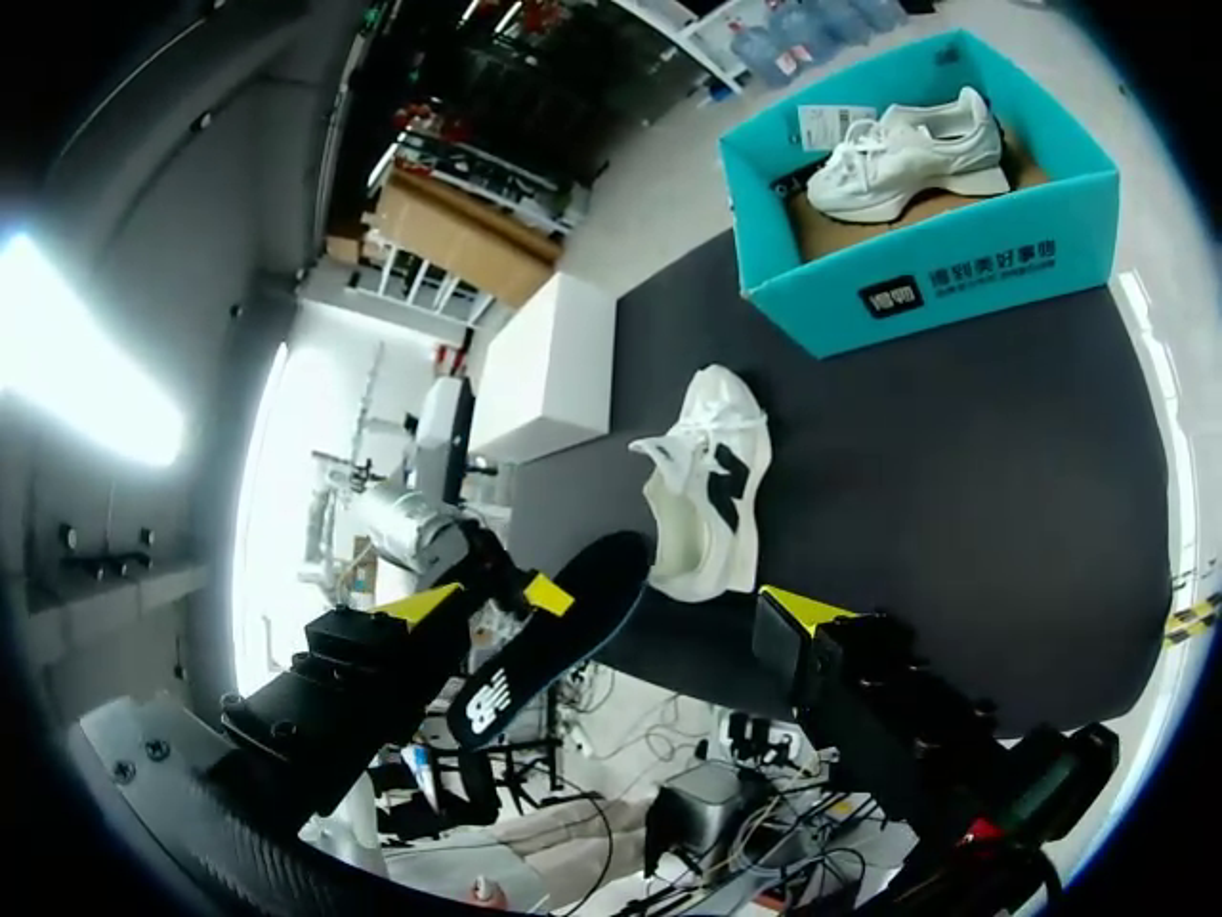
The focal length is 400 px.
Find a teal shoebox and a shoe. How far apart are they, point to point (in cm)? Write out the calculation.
Teal shoebox: pixel (846, 287), depth ≈ 29.0 cm
Shoe: pixel (715, 457), depth ≈ 43.4 cm
Gap in the image plane ≈ 17.6 cm
Depth gap = 43.4 - 29.0 = 14.4 cm
Straight-line distance = √(gap in the image plane² + depth gap²) = √(17.6² + 14.4²) = 22.7 cm
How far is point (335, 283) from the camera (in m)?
3.89
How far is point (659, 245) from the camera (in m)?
2.08
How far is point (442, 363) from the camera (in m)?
4.70
